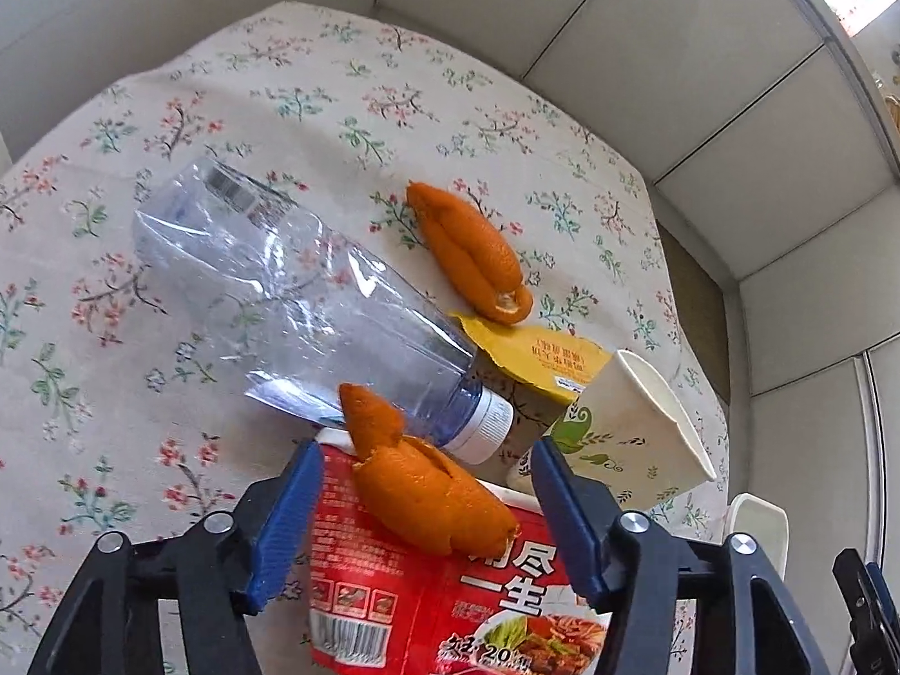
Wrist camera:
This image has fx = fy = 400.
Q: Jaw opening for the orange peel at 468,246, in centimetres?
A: 3.7 cm
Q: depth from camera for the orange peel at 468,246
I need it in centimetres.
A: 20.1 cm
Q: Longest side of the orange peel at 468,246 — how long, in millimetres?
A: 92 mm
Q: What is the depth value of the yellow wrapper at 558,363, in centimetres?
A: 21.9 cm
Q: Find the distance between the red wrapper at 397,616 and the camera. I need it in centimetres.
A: 10.8 cm
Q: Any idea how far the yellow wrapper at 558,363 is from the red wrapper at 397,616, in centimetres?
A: 16.0 cm
